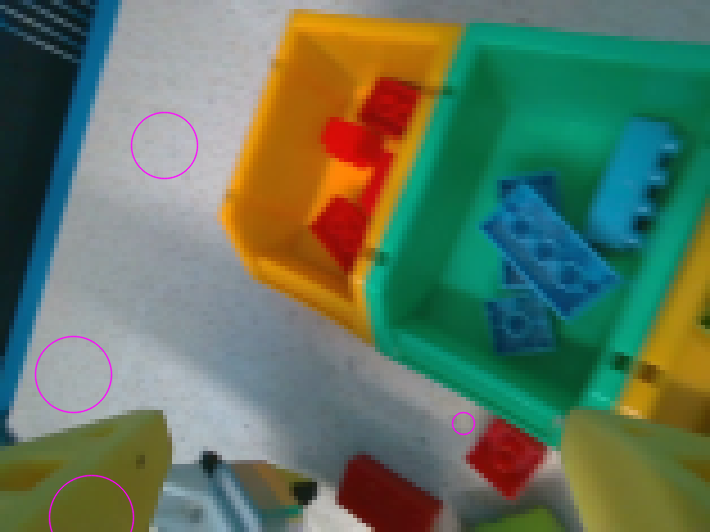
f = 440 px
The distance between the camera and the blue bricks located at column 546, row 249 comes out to 8.3 inches.
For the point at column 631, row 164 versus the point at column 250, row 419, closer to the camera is the point at column 631, row 164.
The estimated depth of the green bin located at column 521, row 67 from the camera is 8.3 inches.
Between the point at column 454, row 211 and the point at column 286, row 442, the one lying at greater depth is the point at column 286, row 442.
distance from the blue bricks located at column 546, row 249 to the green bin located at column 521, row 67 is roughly 3.5 inches
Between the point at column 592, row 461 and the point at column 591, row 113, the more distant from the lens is the point at column 591, row 113.
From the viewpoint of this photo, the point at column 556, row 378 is 9.1 inches away.
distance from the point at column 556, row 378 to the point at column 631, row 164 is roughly 4.5 inches
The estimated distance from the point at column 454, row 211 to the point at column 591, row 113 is 3.4 inches.
